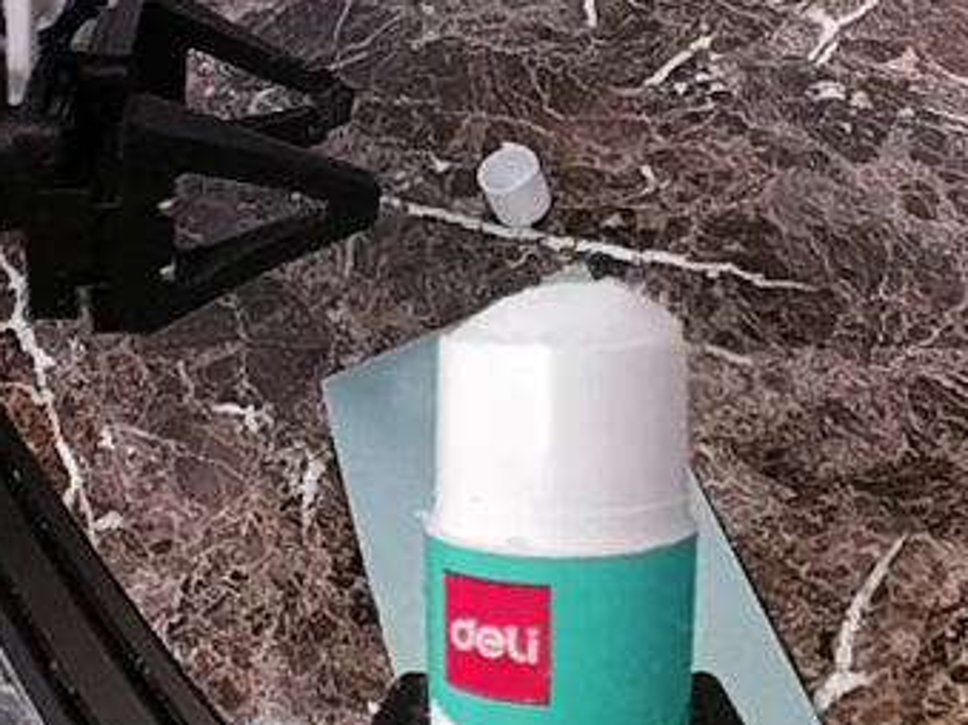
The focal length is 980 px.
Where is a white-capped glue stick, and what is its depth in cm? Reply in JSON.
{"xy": [563, 518], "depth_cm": 7.3}
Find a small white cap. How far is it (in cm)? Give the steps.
Location: (512, 181)
Endpoints: (496, 151), (536, 221)
Apparent size = sqrt((536 - 496)**2 + (221 - 151)**2) = 81 px
Physical size ~ 3.1 cm
Distance from the camera = focal length * physical size / apparent size = 980 * 3.1 / 81 = 37.5 cm
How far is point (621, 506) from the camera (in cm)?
7.5
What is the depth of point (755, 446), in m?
0.300
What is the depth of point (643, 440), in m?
0.077
